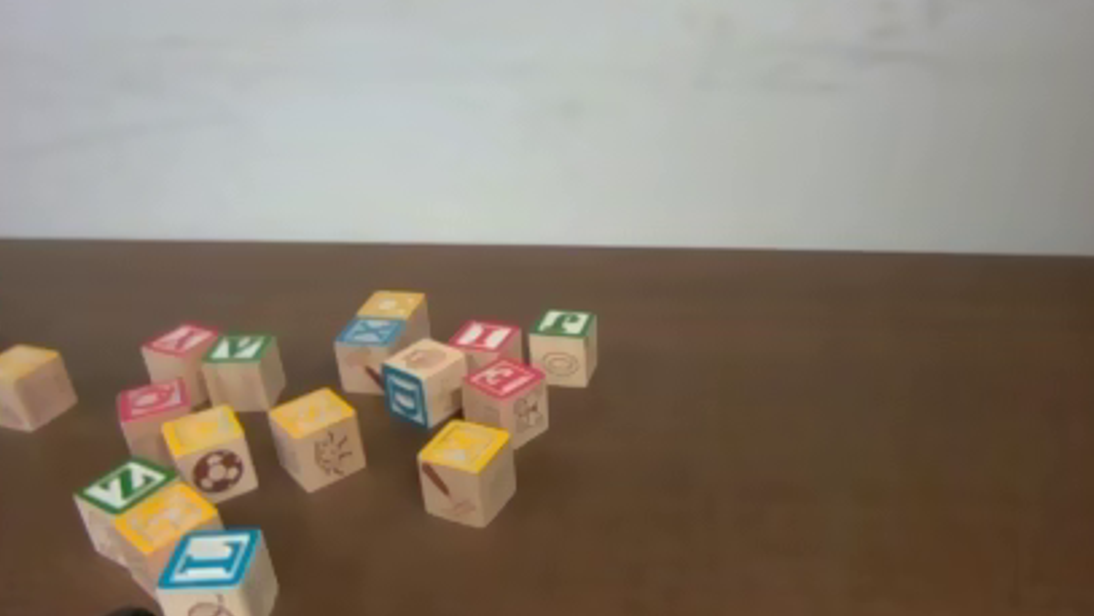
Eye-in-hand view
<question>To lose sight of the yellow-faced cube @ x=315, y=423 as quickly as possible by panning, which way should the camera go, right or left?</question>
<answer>right</answer>
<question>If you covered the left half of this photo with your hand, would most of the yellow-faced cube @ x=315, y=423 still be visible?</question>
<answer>no</answer>
